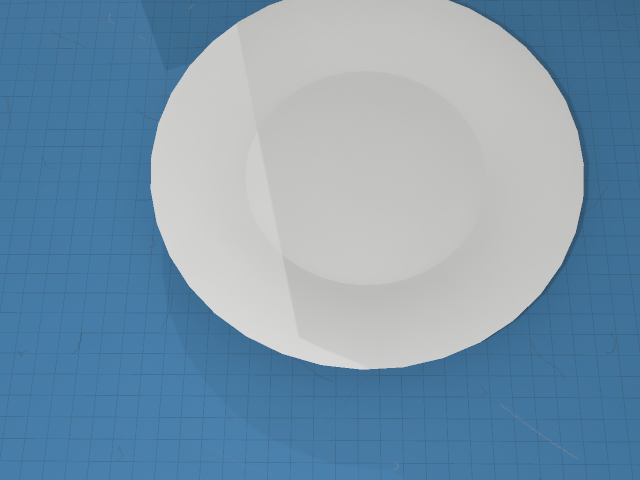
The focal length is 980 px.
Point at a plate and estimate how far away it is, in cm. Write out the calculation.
Position in the image: (367, 179)
Edge pixels: (151, 185), (582, 185)
Apparent size = 582 − 151 = 431 px
Physical size ≈ 20.2 cm
Distance = focal length × physical size / apparent size = 980 × 20.2 / 431 = 45.9 cm
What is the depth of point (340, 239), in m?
0.463
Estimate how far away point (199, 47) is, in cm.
51.3
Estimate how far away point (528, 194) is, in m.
0.462
